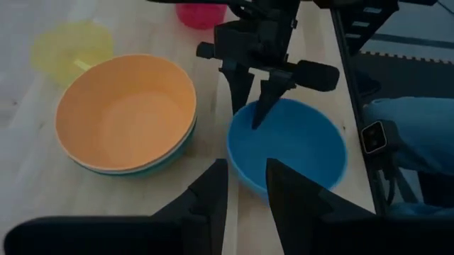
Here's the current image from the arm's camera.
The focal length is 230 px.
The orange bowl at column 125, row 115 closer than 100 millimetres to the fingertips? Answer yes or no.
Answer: No.
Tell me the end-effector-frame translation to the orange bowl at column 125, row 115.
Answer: 162 millimetres left, 40 millimetres down and 225 millimetres forward.
